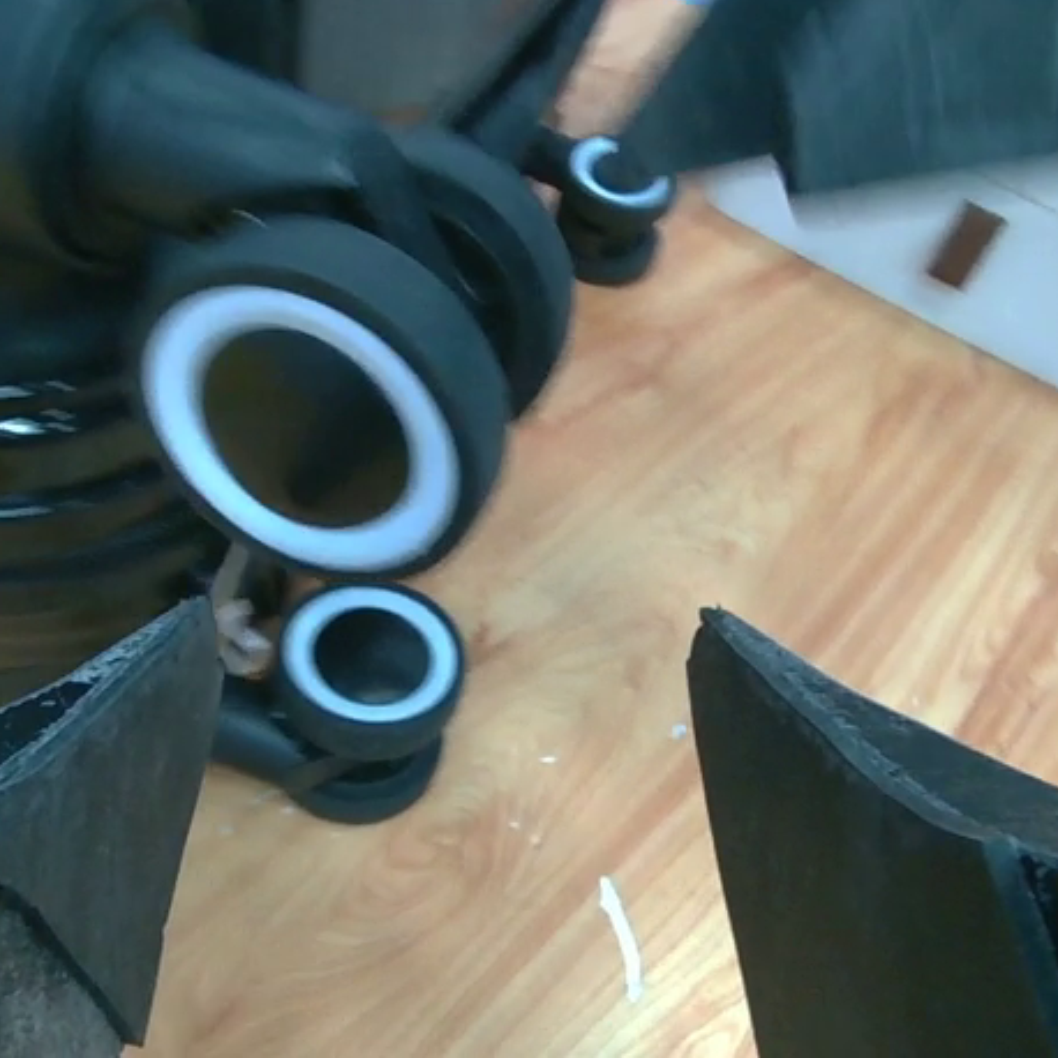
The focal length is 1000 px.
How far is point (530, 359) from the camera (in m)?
0.16
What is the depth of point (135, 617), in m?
0.23
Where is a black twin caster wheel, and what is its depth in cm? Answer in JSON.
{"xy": [333, 728], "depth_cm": 25.4}
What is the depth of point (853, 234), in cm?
49.8
